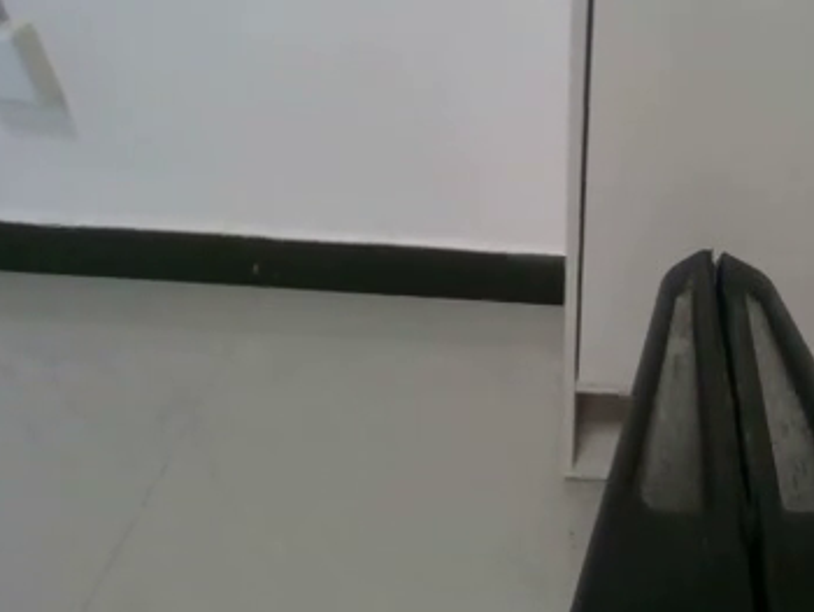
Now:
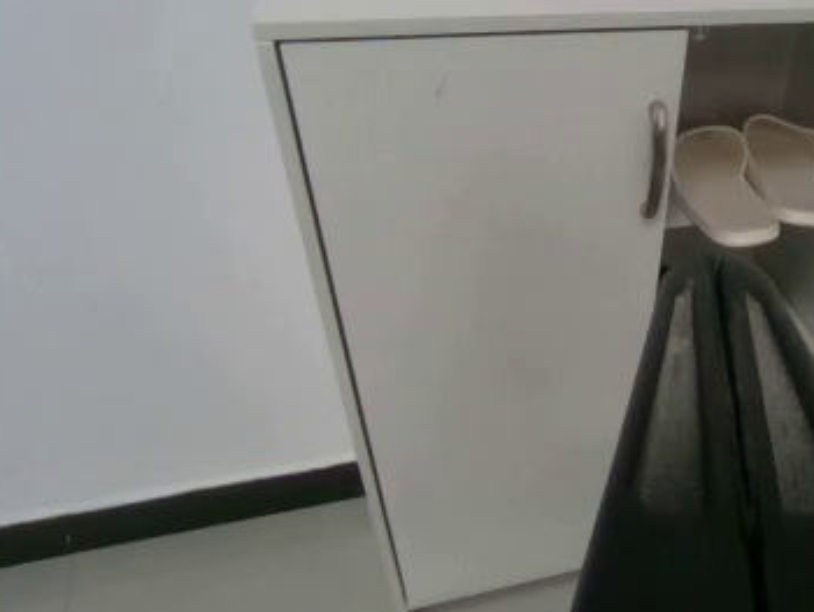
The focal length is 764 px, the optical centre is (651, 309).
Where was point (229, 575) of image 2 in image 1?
[406, 346]
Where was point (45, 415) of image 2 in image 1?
[270, 110]
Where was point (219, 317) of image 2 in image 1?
[459, 21]
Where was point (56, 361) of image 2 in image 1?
[292, 42]
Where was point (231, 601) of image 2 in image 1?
[403, 370]
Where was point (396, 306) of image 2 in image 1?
out of view
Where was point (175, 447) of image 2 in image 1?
[383, 188]
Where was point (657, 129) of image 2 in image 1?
out of view
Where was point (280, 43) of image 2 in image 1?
out of view
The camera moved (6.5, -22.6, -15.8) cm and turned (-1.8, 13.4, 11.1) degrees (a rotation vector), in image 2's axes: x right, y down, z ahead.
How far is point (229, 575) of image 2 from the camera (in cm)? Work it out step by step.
Same point in image 1: (406, 346)
Lens distortion: small
Without the rotation = (406, 346) rotated by (1.8, -13.4, -11.1) degrees = (202, 395)
Disparity in y = 395 - 575 = -180 px
Pixels from centre = 395 - 309 = 86 px
Depth = (focal length * move down - pixels from centre * move ahead) / disparity = (764 * (-22.6) - 86 * (-15.8)) / (-180) = (-17266.4 - (-1358.8)) / (-180) = -15907.6 / (-180) = 88.4 cm
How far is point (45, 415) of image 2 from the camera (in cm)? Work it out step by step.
Same point in image 1: (270, 110)
Lens distortion: small
Without the rotation = (270, 110) rotated by (1.8, -13.4, -11.1) degrees = (-34, 158)
Disparity in y = 158 - 415 = -257 px
Pixels from centre = 158 - 309 = -151 px
Depth = (focal length * move down - pixels from centre * move ahead) / disparity = (764 * (-22.6) - (-151) * (-15.8)) / (-257) = (-17266.4 - 2385.8) / (-257) = -19652.2 / (-257) = 76.5 cm
